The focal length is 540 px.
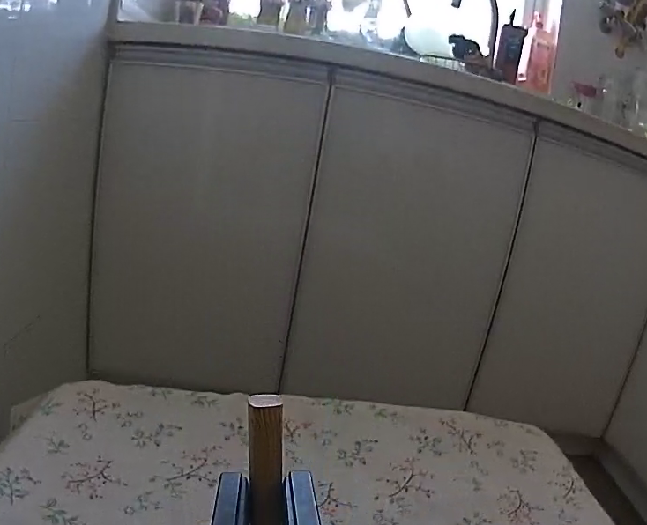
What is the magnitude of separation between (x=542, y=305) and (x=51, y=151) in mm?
960

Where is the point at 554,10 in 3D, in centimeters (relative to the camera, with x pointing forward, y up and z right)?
(148.6, 82.0, 73.5)

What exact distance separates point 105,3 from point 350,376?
0.853 m

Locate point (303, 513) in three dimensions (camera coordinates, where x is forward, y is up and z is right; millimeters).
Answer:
(99, -49, -3)

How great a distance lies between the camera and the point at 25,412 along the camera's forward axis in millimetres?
564

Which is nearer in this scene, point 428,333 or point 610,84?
point 428,333

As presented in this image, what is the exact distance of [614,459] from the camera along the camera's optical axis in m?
1.130

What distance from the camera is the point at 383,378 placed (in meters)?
1.089

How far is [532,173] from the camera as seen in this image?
1.009 metres

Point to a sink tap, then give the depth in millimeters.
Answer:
(494, 9), 1296 millimeters

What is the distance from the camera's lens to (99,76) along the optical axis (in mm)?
876

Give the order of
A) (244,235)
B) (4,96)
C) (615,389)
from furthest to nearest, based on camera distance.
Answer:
1. (615,389)
2. (244,235)
3. (4,96)

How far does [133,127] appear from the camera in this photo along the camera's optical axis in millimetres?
935

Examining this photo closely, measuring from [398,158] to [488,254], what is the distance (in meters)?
0.257

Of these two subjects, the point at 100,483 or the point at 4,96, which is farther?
the point at 4,96

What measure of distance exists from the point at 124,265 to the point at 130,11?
50.9 cm

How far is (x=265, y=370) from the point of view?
1.064m

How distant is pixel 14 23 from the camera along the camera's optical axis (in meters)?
0.536
